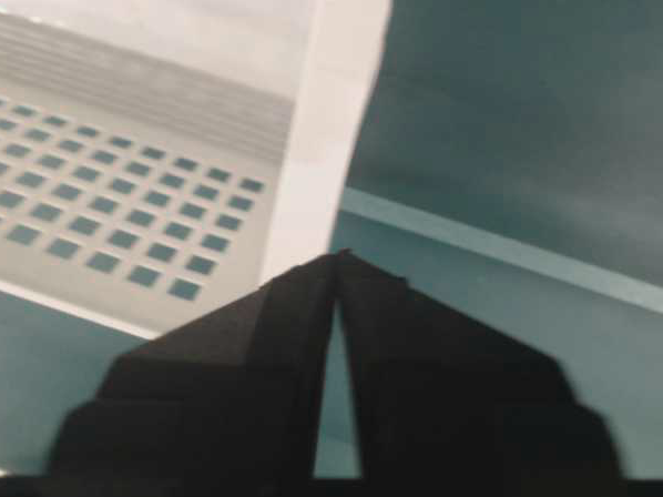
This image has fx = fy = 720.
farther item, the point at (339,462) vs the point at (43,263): point at (339,462)
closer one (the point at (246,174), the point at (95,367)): point at (246,174)
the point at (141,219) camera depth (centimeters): 28.4
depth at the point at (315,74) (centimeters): 18.7
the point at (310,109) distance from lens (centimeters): 19.2
